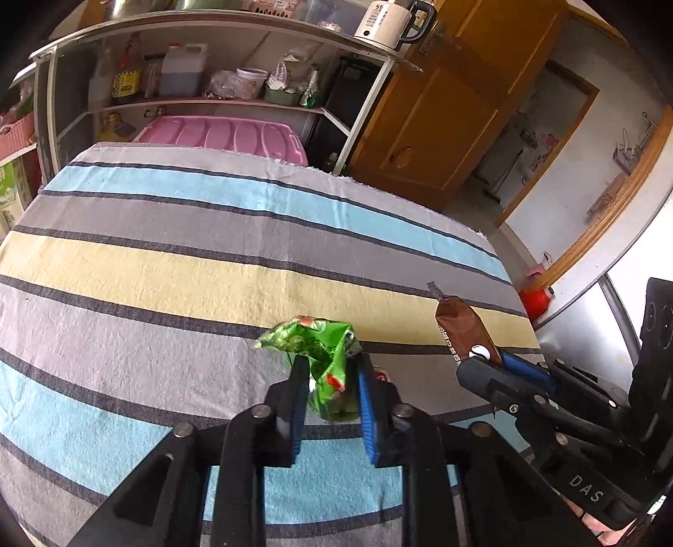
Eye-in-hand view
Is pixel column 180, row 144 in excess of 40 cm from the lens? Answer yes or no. yes
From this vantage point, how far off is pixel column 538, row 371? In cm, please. about 10.9 cm
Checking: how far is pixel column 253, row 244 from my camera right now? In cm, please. about 17.1 cm
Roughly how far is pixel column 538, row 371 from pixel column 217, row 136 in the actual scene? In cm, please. about 85.2 cm
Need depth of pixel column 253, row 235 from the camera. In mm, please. about 176 mm
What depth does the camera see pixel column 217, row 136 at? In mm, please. about 608 mm
